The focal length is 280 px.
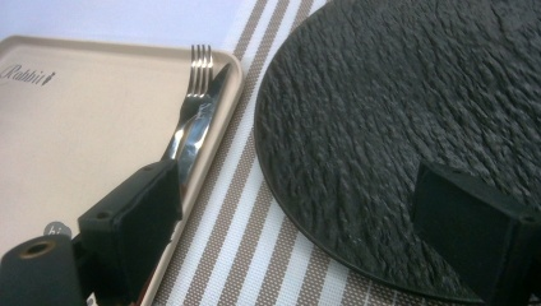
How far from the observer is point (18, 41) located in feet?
1.160

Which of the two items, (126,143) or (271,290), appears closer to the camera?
(271,290)

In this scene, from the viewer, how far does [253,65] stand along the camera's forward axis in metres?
0.230

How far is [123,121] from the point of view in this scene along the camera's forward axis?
0.248 meters

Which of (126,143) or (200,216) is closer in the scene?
(200,216)

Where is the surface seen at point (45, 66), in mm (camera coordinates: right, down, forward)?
(-262, -101, 322)

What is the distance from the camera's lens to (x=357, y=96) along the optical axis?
0.182 m

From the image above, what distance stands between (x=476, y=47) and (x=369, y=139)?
8.9 cm

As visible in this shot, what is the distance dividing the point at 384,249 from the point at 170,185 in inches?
4.17

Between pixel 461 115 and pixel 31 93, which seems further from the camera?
pixel 31 93

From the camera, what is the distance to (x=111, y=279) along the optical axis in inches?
2.53

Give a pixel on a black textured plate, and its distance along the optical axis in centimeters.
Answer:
[397, 128], 16.7 centimeters

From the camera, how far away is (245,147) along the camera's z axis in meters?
0.204

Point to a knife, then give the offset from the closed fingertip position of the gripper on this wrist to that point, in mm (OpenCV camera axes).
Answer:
(198, 134), offset (-64, -21, 101)

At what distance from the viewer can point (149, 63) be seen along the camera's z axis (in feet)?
0.882

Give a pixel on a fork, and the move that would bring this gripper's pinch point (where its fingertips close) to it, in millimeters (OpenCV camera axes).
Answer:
(199,70), offset (-70, -78, 127)

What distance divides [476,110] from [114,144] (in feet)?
0.879

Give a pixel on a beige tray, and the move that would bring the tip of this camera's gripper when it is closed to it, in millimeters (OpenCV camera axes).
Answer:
(78,128), offset (-191, -30, 150)

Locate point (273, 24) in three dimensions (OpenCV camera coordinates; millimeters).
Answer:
(3, -112, 242)

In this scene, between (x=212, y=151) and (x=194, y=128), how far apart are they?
0.026m

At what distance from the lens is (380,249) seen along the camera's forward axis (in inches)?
5.33
